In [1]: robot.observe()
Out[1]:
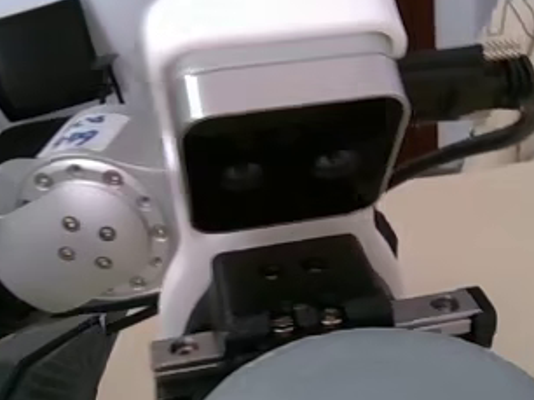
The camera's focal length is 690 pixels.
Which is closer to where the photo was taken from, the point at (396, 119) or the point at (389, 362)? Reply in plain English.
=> the point at (389, 362)
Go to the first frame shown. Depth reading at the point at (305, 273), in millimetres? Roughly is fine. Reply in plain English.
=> Depth: 148 mm.
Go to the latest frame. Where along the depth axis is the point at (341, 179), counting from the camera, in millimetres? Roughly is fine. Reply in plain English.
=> Maybe 140 mm.
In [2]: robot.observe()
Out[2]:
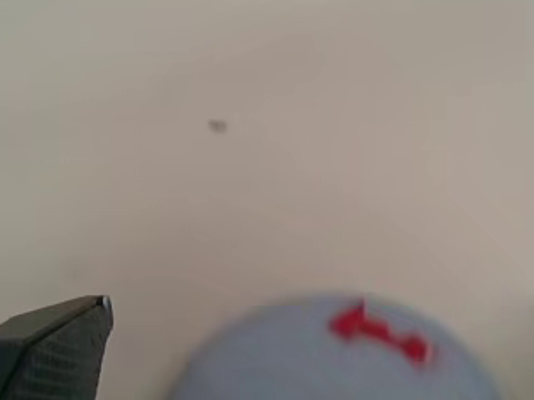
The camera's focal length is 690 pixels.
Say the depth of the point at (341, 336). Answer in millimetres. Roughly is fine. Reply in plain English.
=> Roughly 105 mm.
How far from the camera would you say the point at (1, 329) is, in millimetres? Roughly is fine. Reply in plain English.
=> That's 80 mm.
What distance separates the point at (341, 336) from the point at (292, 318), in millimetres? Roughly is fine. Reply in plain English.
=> That's roughly 9 mm.
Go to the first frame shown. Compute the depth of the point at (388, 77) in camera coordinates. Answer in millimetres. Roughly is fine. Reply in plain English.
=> About 121 mm from the camera.
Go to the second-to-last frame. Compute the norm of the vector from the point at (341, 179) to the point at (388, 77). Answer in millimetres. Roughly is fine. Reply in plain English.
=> They're about 26 mm apart.
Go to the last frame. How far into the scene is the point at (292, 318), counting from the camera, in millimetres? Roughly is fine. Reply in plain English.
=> 108 mm.
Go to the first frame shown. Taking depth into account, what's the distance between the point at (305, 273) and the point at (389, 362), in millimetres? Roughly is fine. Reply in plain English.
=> It comes to 65 mm.
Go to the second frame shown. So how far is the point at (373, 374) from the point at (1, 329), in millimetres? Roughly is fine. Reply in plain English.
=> I'd say 52 mm.
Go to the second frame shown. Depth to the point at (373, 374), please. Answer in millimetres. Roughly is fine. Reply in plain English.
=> The depth is 99 mm.
